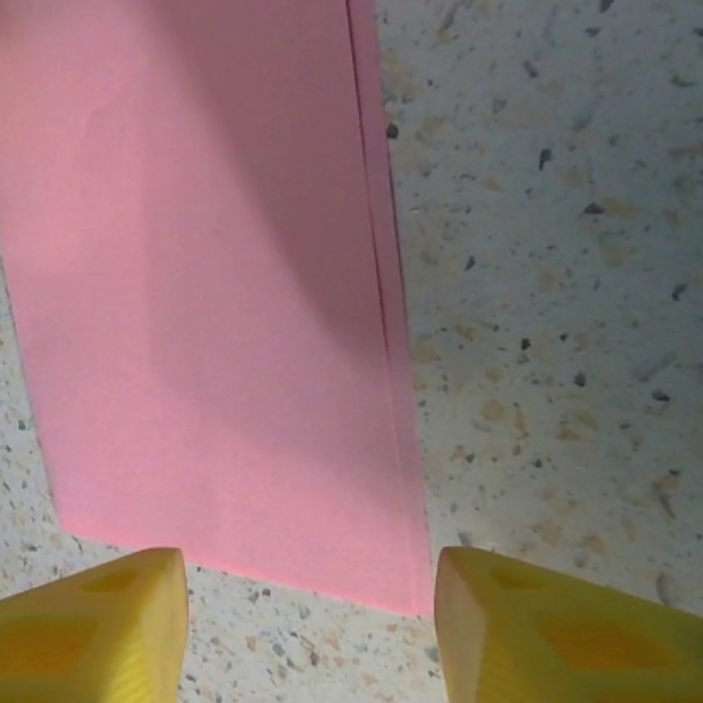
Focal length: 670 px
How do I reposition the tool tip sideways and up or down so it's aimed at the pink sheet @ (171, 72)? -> 2.4 centimetres to the left, 6.2 centimetres up
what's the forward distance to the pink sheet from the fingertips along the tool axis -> ~5.7 centimetres
